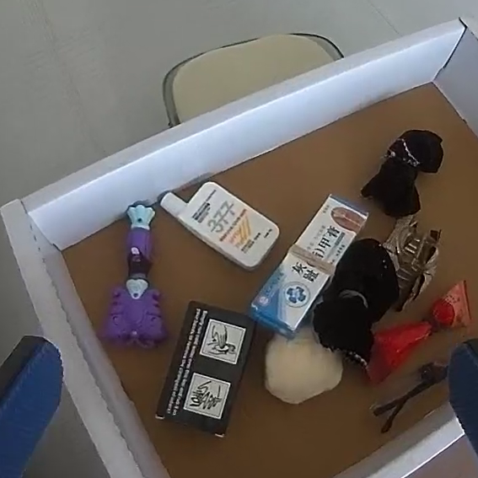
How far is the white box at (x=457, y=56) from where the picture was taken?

51.9 cm

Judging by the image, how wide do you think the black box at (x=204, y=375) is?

5.7 cm

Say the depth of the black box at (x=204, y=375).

39.7 cm

